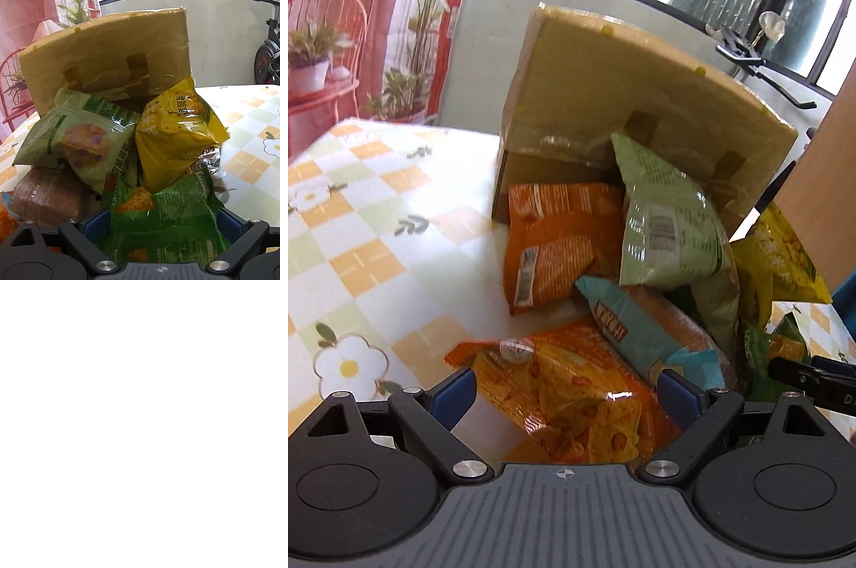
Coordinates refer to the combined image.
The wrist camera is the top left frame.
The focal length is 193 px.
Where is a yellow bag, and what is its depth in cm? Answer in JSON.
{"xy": [177, 139], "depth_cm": 16.9}
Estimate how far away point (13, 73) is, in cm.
72.3
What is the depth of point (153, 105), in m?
0.201
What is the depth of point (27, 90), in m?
0.844
